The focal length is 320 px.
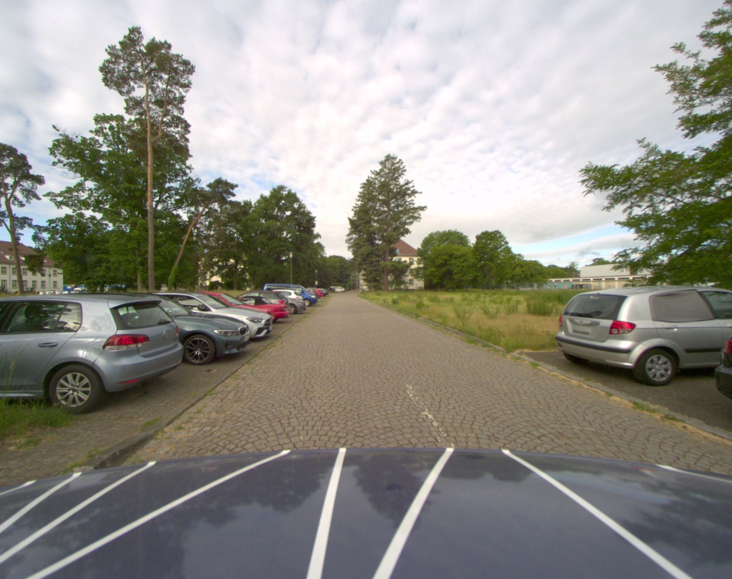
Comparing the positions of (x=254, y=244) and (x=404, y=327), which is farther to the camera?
(x=254, y=244)

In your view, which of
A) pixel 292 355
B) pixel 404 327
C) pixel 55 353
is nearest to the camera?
pixel 55 353

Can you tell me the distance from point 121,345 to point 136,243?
52.0 m

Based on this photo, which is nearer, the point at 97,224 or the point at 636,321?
the point at 636,321

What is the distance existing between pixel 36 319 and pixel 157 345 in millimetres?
1396

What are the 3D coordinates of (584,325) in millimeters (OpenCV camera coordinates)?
(3803, 639, 5909)

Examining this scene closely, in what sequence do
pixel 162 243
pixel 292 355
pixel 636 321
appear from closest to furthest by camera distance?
pixel 636 321
pixel 292 355
pixel 162 243

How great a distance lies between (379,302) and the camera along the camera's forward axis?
3378cm

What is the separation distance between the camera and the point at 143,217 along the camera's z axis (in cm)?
4752

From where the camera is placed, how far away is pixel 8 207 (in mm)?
39886

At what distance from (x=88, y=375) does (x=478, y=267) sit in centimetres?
6133

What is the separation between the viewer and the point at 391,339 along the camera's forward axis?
33.2 ft

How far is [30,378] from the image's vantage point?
352 cm

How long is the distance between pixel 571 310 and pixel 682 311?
1456 millimetres

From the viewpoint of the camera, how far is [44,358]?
3546mm

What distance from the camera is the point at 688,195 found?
8.12 meters

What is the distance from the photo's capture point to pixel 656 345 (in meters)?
5.09

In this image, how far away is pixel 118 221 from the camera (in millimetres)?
42593

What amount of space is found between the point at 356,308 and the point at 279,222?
53.9m

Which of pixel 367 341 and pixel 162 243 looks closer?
pixel 367 341

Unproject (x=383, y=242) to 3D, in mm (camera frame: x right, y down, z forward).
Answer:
(3248, -9790, 66746)

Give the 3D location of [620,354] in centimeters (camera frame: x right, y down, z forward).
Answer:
(384, 98, 516)

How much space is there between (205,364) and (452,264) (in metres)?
68.0
